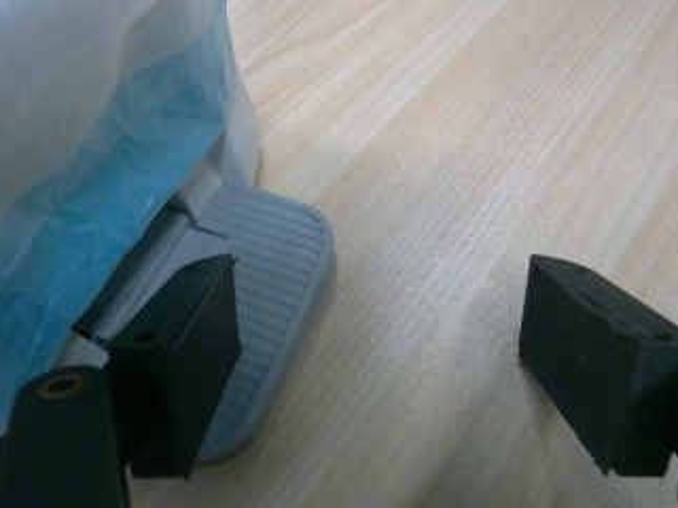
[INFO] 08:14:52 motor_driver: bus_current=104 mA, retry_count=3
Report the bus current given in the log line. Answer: The bus current is 104 mA.
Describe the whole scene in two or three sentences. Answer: Two dark gripper fingers reach in from the lower left and right of the view, above a pale wood-grain surface. On the left is a light-coloured object with a grey ribbed pedal at its base. A thin, plastic-like sheet in white and blue hangs over part of it.
How far is the spot at pixel (155, 464) from me, looking through this camera, in centimetres? Format: JSON Answer: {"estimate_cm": 7}
How far from the camera would you say the grey ribbed pedal at (268, 278) is, in centimetres? Format: JSON Answer: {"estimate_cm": 12}
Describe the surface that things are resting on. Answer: It is a pale surface with a light wood-grain pattern.
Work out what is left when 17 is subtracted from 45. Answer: 28
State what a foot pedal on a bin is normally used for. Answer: It is pressed with the foot to open the lid without using the hands.
